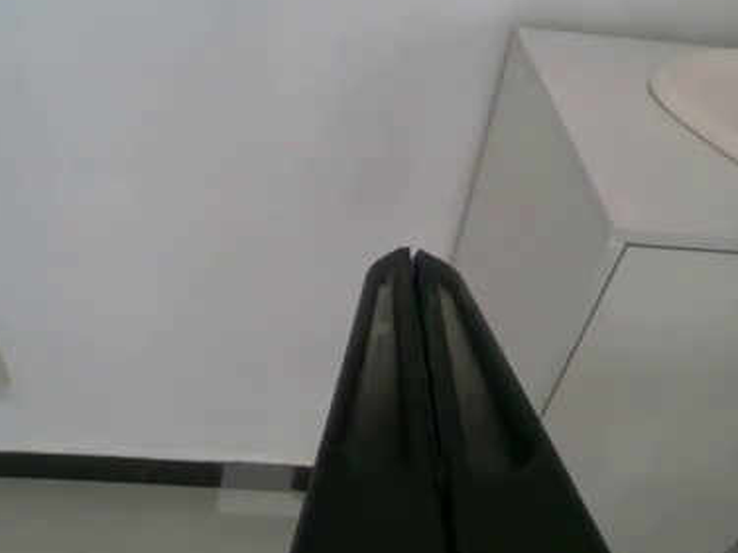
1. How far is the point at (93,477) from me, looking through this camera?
100.6 centimeters
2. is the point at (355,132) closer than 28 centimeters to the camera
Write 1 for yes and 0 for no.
0
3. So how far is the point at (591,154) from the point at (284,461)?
76.7 centimeters
